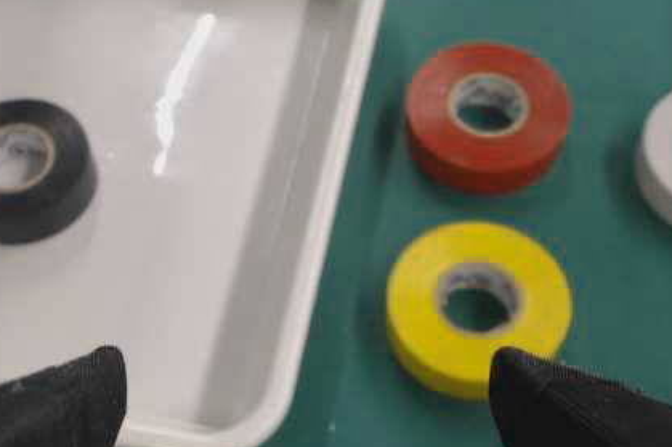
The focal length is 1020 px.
the red tape roll at pixel (486, 79) distance to camera (inches) = 19
width (the red tape roll at pixel (486, 79)) (inches) = 3
lens-to-black tape roll at pixel (15, 164) distance (inches) = 18
